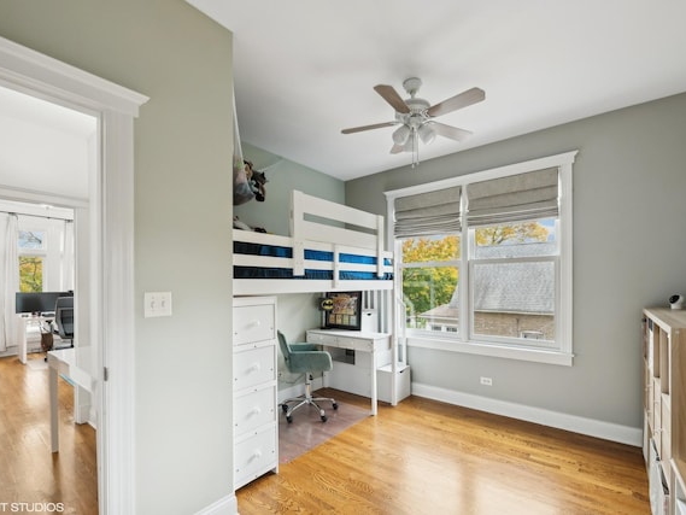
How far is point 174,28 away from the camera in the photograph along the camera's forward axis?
1.70m

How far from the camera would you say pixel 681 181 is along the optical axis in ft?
8.12

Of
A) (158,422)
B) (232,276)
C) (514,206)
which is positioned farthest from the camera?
(514,206)

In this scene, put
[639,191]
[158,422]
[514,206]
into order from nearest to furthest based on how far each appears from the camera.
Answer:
[158,422]
[639,191]
[514,206]

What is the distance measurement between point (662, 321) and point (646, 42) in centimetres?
156

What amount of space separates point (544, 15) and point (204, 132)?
1.84 meters

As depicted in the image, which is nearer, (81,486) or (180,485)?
(180,485)

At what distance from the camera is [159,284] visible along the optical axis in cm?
163

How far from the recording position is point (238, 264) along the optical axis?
2067 millimetres

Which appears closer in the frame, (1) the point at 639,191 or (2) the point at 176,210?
(2) the point at 176,210

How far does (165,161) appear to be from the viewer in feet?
5.46

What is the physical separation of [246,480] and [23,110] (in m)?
2.86

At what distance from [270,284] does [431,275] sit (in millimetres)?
2178

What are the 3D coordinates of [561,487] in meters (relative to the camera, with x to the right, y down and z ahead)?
(1.38, 1.45, 2.15)

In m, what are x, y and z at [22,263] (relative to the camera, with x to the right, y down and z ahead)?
(-5.07, 0.10, 5.68)

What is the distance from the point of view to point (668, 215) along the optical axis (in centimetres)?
252

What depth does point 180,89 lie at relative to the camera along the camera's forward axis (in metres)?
1.73

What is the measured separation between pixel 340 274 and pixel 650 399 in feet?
7.33

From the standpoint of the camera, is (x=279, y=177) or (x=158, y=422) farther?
(x=279, y=177)

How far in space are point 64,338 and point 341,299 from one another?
3.64m

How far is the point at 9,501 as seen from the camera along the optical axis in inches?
80.1

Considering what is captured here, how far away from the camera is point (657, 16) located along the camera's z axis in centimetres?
173

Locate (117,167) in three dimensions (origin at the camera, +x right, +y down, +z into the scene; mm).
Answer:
(-948, -381, 1498)
